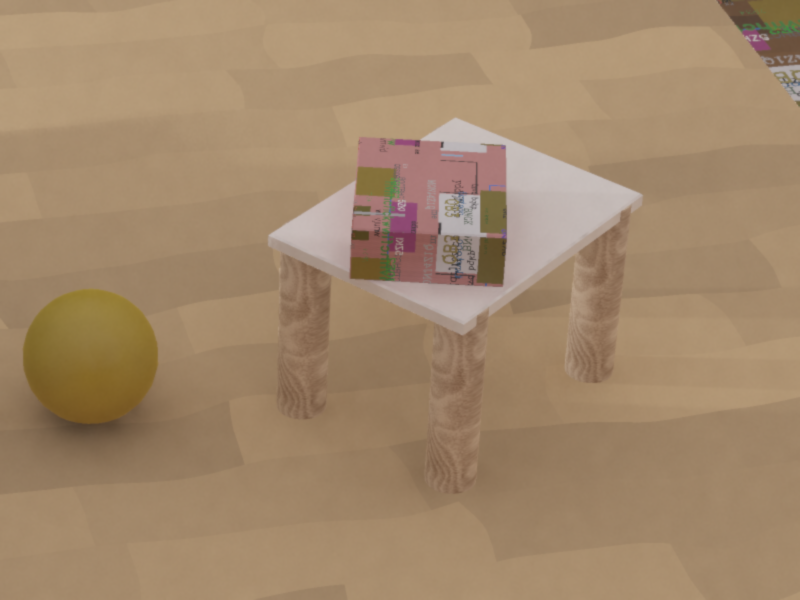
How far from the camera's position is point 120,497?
49.72 inches

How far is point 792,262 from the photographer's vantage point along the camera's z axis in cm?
146.7

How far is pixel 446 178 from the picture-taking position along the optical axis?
126.6 centimetres

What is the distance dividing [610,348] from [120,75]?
412 mm

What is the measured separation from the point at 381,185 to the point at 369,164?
0.066 feet

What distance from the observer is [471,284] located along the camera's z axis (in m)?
1.239

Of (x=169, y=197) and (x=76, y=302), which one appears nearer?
(x=76, y=302)

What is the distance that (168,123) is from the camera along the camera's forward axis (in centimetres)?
156.3

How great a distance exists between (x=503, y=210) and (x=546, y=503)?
14.6cm

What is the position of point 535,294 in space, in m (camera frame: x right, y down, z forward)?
(0.073, -0.003, 1.428)

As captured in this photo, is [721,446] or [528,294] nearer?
[721,446]

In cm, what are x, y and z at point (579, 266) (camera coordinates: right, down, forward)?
(9.0, -1.7, 132.8)

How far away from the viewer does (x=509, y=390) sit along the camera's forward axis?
1352mm

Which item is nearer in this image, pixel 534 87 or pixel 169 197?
pixel 169 197

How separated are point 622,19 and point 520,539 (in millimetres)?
546

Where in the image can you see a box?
(429,212)

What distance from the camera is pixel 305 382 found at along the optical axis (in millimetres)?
1310

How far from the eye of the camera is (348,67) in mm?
1631
